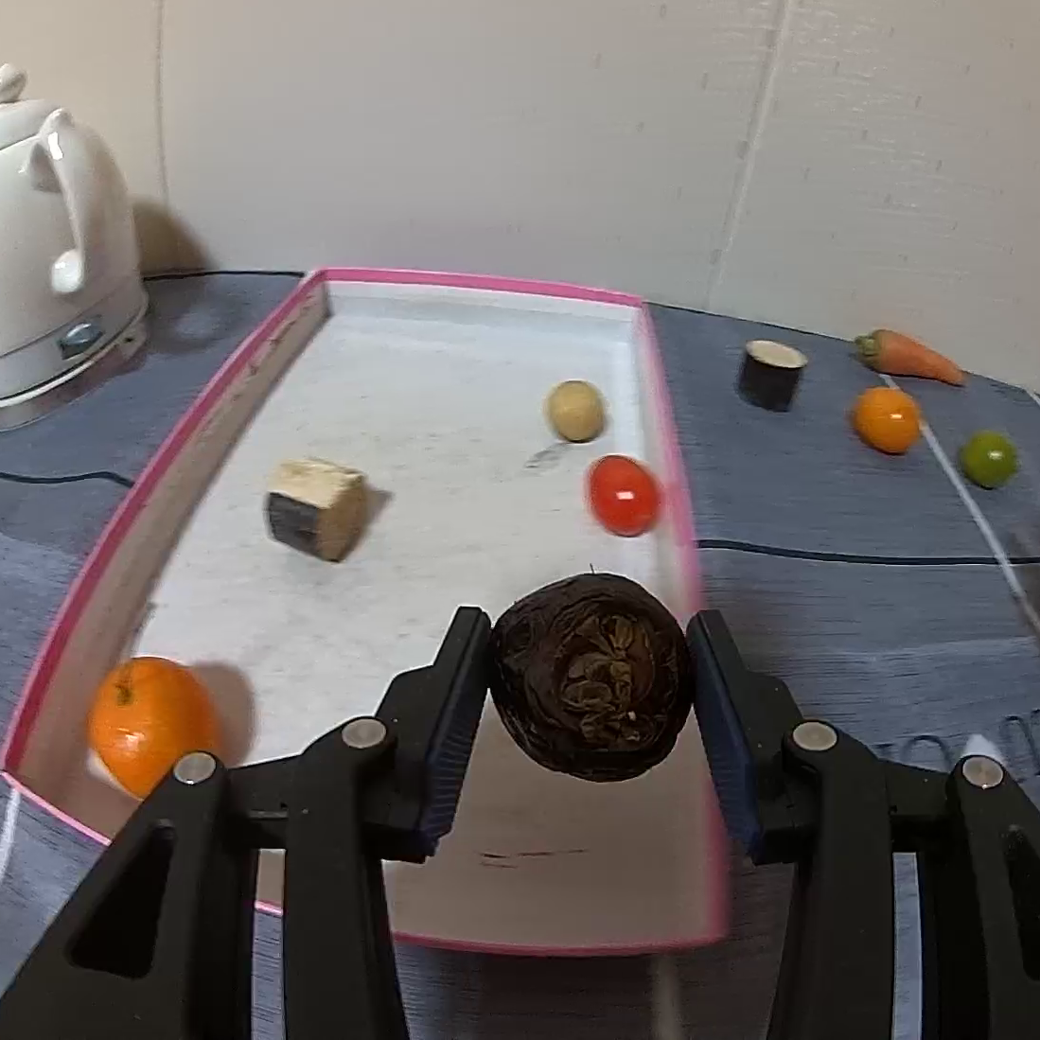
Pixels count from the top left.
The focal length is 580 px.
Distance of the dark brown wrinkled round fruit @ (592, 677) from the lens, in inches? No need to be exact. Approx. 4 in.
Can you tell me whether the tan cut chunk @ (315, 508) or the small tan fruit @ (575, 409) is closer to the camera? The tan cut chunk.
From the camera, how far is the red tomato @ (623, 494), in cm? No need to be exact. Approx. 21 cm.
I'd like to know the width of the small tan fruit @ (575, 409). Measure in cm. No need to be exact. Approx. 3 cm.
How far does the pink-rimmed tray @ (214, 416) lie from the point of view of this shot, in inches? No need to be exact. Approx. 8 in.
